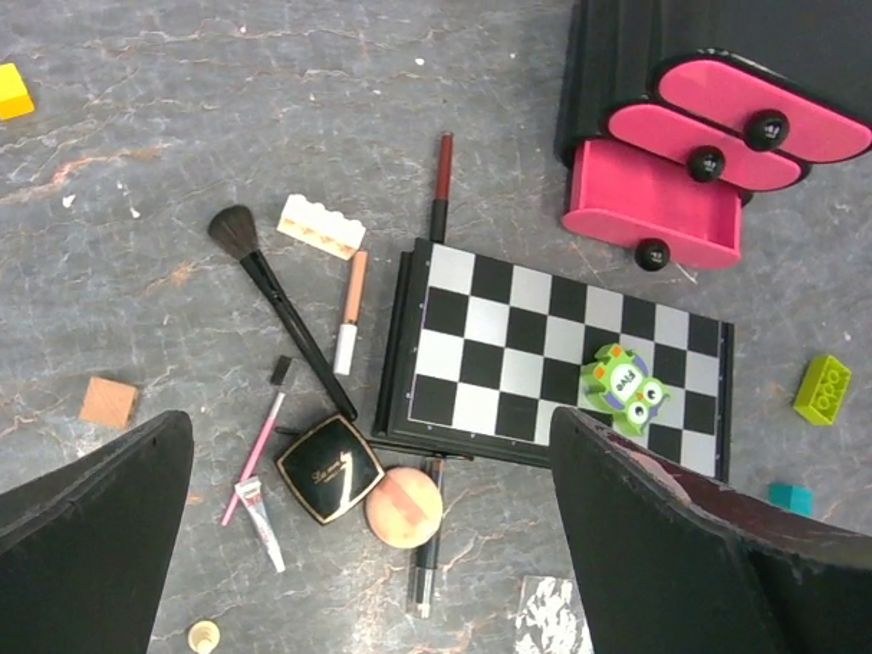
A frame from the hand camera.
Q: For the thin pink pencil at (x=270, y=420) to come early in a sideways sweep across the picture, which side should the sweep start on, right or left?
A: Left
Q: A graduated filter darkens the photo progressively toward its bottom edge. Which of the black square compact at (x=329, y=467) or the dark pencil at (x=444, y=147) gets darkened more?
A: The black square compact
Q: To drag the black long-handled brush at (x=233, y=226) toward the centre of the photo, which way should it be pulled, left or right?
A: Right
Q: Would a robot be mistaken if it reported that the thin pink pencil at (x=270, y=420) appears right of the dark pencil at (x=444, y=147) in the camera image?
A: Yes
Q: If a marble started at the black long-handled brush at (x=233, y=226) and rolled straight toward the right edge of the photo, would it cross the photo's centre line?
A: Yes
